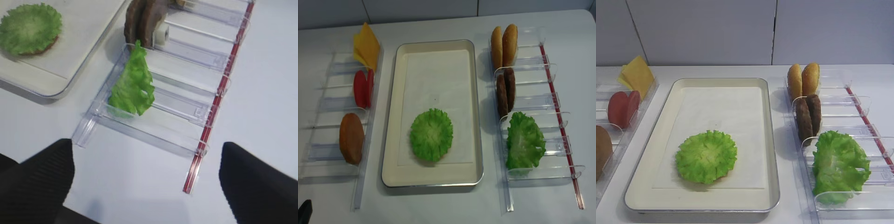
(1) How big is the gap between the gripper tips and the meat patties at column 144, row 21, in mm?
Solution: 253 millimeters
